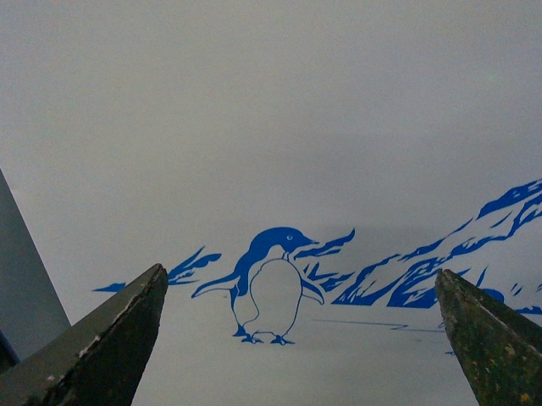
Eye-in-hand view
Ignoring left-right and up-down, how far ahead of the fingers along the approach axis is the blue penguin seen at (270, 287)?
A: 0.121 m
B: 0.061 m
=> A
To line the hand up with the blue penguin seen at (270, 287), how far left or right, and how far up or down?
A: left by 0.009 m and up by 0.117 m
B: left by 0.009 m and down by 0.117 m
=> B
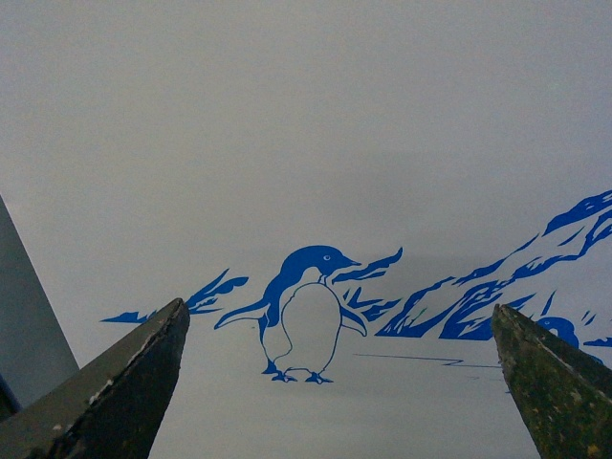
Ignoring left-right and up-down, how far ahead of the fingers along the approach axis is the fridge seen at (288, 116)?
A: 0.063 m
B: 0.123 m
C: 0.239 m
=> B
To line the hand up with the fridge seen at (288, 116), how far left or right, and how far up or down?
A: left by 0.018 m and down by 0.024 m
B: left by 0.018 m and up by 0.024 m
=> B
